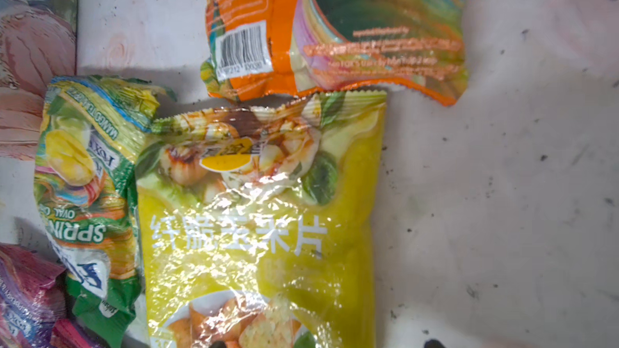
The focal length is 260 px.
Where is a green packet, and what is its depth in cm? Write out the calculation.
Position in the image: (99, 111)
Endpoints: (77, 317), (106, 77)
Size in pixels = √((106 - 77)² + (317 - 77)²) = 242 px
True size ≈ 15.5 cm
Depth = focal length · true size / size in pixels = 260 · 15.5 / 242 = 16.7 cm
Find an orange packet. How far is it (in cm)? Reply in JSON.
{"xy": [315, 25], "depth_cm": 9.8}
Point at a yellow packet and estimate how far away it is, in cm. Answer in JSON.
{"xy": [258, 181], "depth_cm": 10.9}
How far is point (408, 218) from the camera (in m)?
0.12
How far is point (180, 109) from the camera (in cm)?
17.1
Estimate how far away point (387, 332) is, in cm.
12.0
